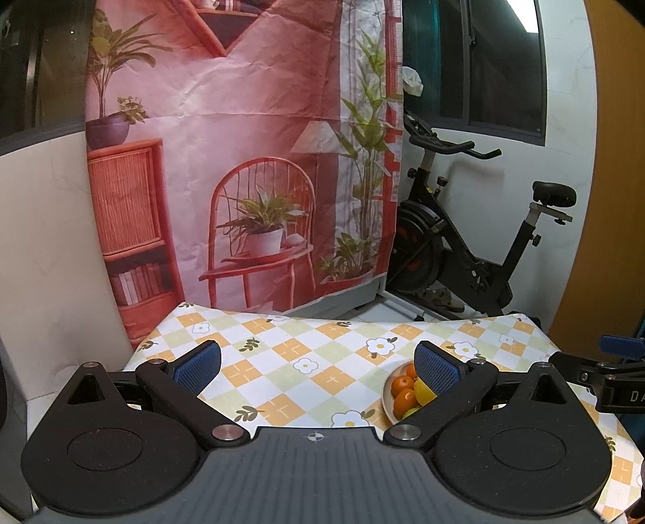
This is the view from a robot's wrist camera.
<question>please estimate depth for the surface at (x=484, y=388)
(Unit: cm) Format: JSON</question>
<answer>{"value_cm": 7.2}</answer>
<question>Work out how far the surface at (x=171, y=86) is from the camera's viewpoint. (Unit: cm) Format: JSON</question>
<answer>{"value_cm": 62.8}</answer>
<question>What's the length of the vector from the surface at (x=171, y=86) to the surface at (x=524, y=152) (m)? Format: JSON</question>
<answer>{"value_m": 1.496}</answer>
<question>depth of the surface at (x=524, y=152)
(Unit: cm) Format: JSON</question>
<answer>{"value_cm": 113.1}</answer>
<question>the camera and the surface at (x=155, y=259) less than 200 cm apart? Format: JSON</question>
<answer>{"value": true}</answer>
